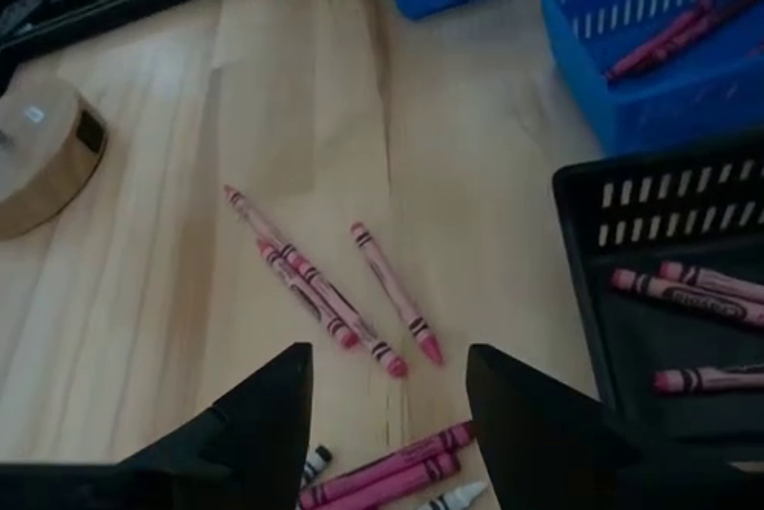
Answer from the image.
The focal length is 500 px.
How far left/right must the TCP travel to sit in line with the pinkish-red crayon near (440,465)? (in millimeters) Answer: Just about 27mm to the right.
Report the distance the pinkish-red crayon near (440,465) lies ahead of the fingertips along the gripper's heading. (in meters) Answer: 0.071m more.
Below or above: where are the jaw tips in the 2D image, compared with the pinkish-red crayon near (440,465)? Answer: The jaw tips appear above the pinkish-red crayon near (440,465) in the 2D image.
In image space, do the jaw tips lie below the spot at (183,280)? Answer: Yes.
